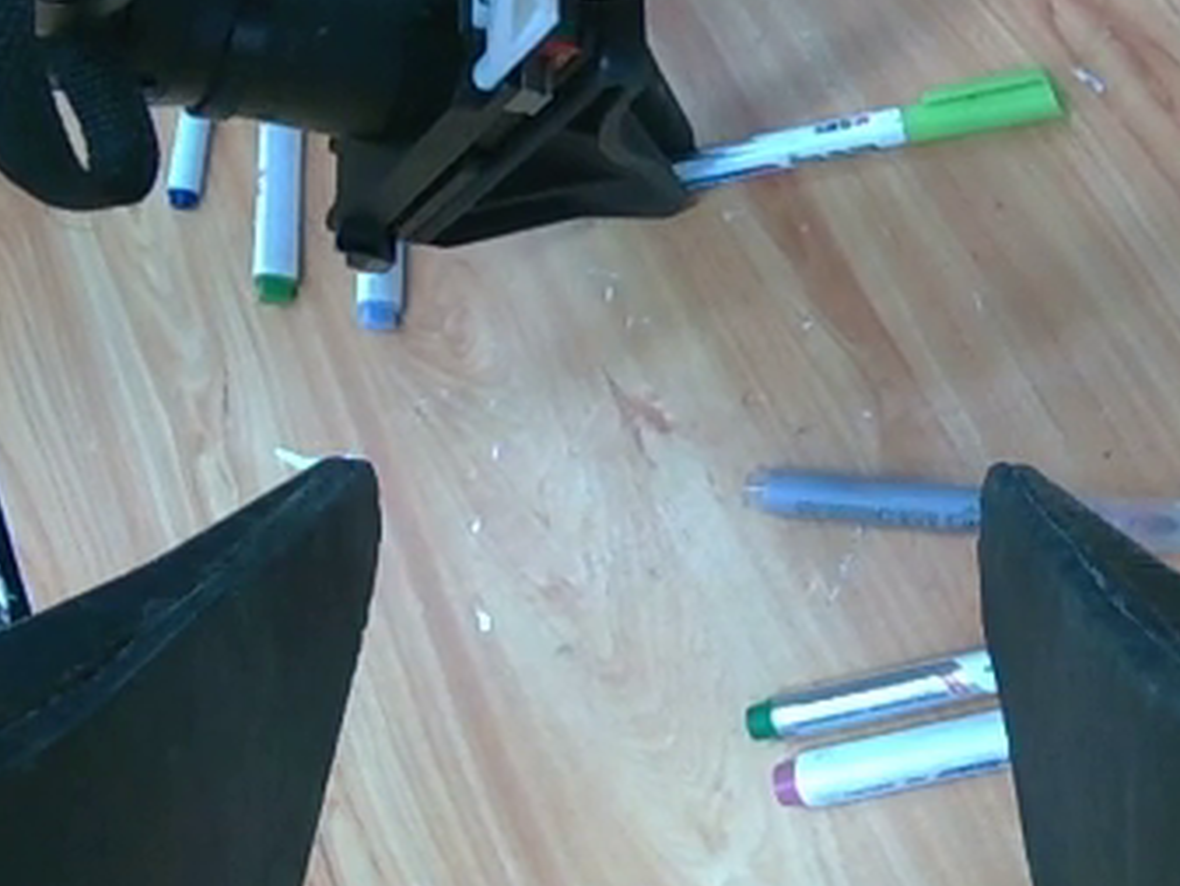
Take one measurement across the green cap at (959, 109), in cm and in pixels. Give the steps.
Physical span: about 4.1 cm
Endpoints: (901, 121), (1056, 90)
Apparent span = sqrt((1056 - 901)^2 + (121 - 90)^2) = 158 px
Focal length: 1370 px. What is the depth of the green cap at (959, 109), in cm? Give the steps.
Depth = focal length * physical span / apparent span = 1370 * 4.1 / 158 = 35.6 cm
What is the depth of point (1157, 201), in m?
0.346
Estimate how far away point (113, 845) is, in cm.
8.7
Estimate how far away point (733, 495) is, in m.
0.362
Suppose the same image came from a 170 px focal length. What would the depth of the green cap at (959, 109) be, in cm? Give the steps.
Depth = focal length * physical span / apparent span = 170 * 4.1 / 158 = 4.4 cm
